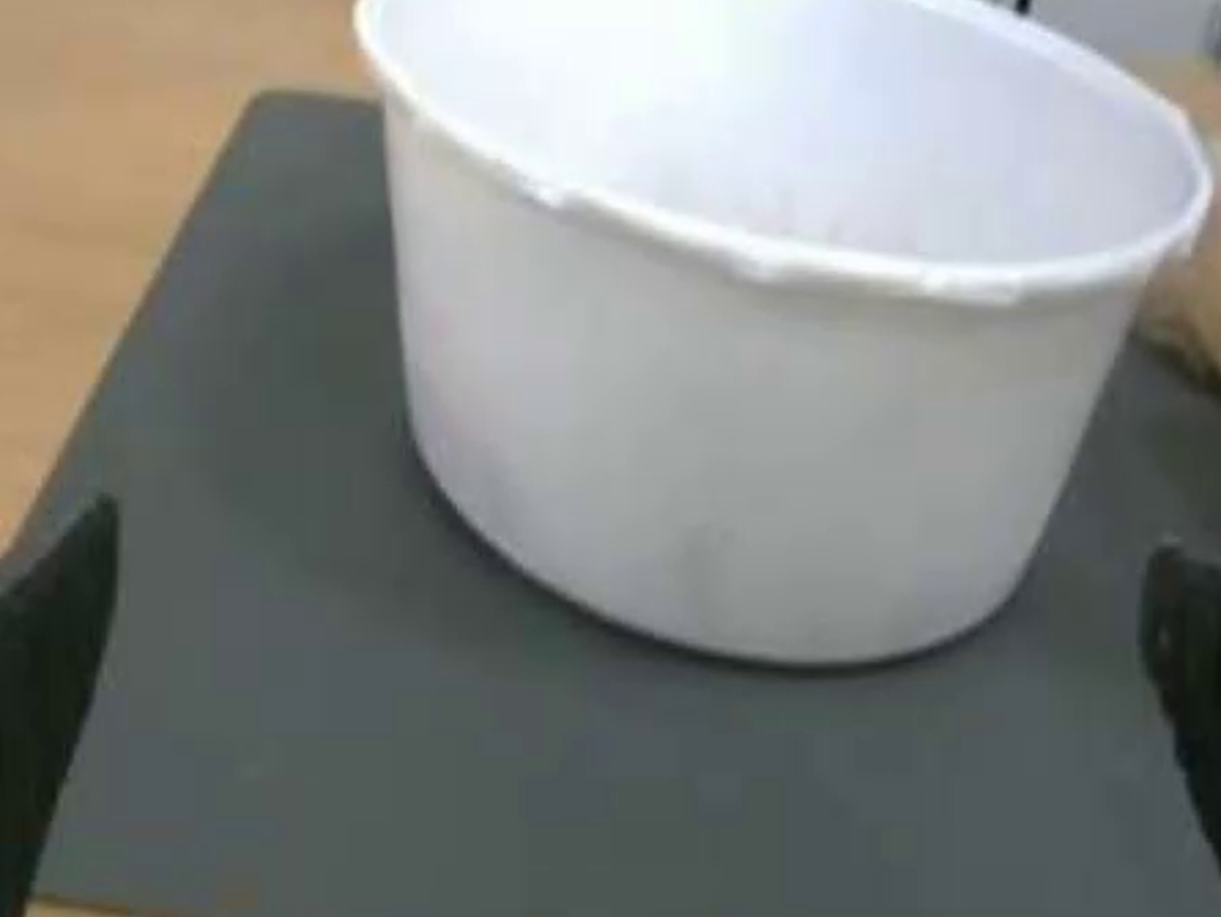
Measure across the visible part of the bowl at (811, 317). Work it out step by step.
Actual size ≈ 18.4 cm
Endpoints: (383, 105), (1077, 449)
Size in pixels = √((1077 − 383)² + (449 − 105)²) = 775 px
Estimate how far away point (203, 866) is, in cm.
27.3
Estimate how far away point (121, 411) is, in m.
0.39
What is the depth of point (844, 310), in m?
0.29
